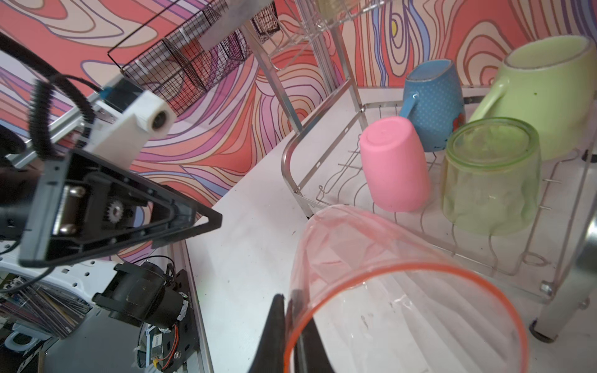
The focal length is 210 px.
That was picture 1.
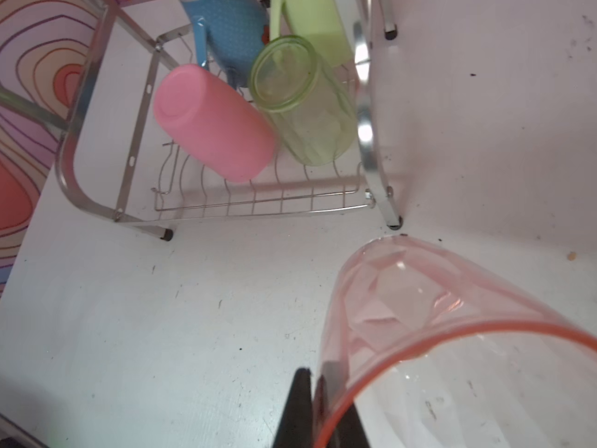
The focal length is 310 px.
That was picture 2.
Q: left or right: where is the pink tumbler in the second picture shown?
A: Left
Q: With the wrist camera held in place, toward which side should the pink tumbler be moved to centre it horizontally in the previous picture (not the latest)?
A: Left
